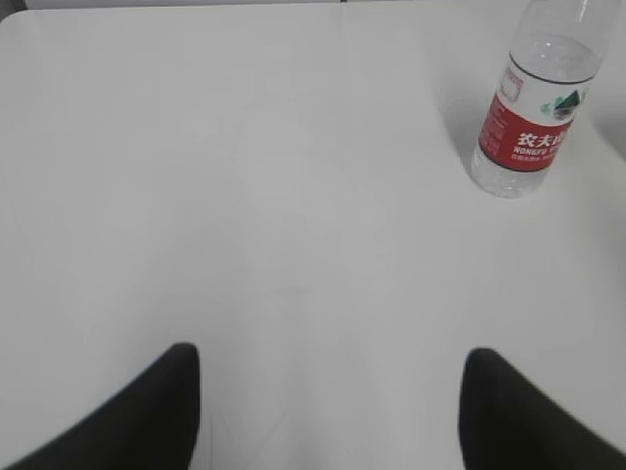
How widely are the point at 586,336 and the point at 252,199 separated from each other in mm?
281

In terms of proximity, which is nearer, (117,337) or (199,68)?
(117,337)

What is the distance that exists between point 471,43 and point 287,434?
49.3cm

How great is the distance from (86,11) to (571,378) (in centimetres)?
65.1

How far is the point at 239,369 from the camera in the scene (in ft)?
1.208

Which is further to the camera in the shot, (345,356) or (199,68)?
(199,68)

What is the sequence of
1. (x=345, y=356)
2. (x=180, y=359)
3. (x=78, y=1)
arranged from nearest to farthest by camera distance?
(x=180, y=359)
(x=345, y=356)
(x=78, y=1)

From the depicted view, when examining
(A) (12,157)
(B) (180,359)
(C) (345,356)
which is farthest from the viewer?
(A) (12,157)

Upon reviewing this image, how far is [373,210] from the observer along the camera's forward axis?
0.461m

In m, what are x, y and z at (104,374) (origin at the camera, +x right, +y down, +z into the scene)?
(-0.138, 0.092, 0.367)

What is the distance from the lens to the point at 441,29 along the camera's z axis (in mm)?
649

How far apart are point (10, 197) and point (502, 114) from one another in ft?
1.351

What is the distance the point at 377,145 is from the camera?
1.690ft

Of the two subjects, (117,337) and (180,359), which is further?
(117,337)

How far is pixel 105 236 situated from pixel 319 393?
217 mm

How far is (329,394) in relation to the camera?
0.357 metres

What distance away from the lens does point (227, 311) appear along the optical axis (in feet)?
1.303

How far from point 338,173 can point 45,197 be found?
0.251m

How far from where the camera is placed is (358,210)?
46.1cm

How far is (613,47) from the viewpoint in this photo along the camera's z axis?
62.6 centimetres

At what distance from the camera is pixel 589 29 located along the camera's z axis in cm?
35.7

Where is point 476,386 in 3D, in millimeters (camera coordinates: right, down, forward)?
(32, 30, 107)

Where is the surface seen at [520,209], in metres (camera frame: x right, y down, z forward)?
(0.179, -0.022, 0.462)
